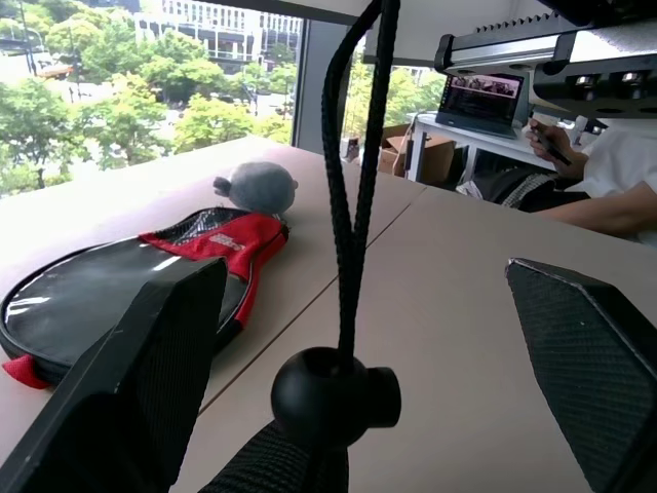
[request] What distance separates the person at (616, 175) from the camera? Use inches.
[reply] 35.8 inches
[request] What distance separates the round black toggle at (329, 395) from the camera? Use inches.
[reply] 3.3 inches
[request] What distance separates the spot at pixel (233, 331) from the camera? Use inches.
[reply] 12.1 inches
[request] What distance separates the spot at pixel (598, 104) from the camera? Use inches.
[reply] 4.2 inches
